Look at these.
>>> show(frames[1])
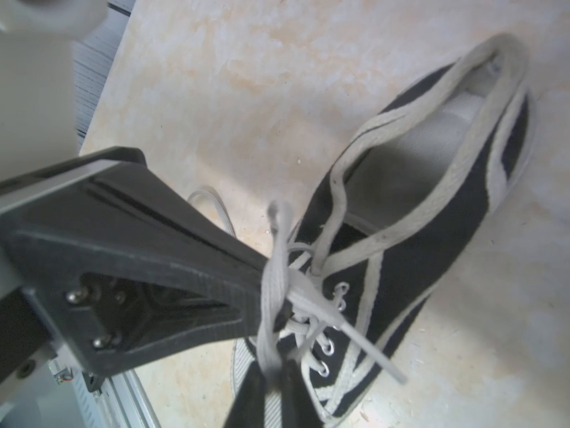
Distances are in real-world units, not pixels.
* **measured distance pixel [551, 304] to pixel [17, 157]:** 24 cm
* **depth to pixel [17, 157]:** 7 cm
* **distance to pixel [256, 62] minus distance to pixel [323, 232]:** 14 cm
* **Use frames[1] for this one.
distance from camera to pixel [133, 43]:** 38 cm
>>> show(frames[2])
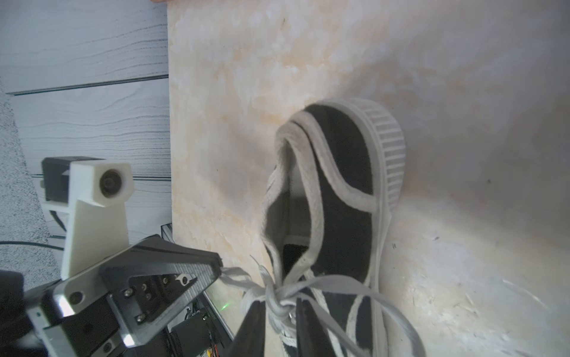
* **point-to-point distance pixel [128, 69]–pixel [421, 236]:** 54 cm
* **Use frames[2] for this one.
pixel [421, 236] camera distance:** 13 cm
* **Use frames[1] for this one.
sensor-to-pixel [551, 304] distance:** 13 cm
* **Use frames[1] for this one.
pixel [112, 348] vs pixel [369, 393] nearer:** Pixel [112, 348]
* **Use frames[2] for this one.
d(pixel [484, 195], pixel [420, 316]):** 8 cm
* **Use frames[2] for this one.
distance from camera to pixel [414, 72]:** 12 cm
